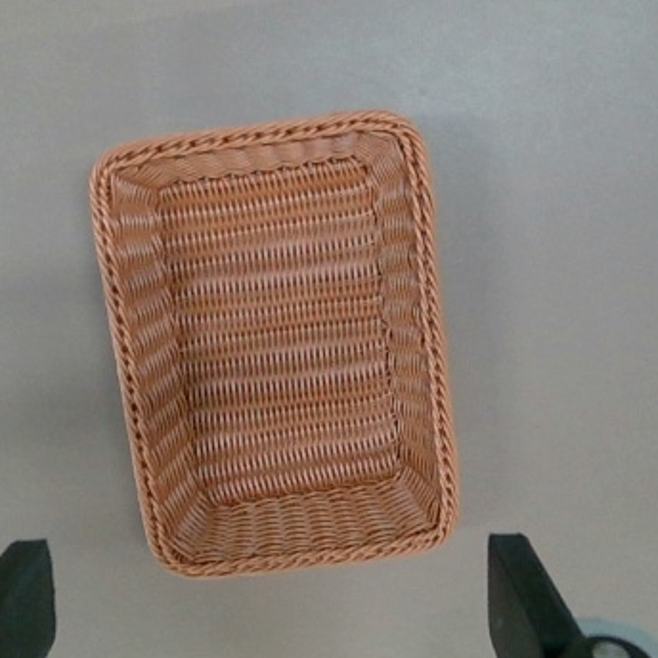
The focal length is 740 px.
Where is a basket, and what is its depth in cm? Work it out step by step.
Pixel: (266, 253)
Opposite edges: (252, 127), (305, 566)
Apparent size = √((305 - 252)² + (566 - 127)²) = 442 px
Real size ≈ 33.5 cm
Depth = focal length · real size / apparent size = 740 · 33.5 / 442 = 56.1 cm
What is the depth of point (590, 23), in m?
0.565
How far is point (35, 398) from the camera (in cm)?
61.6
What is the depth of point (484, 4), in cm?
56.4
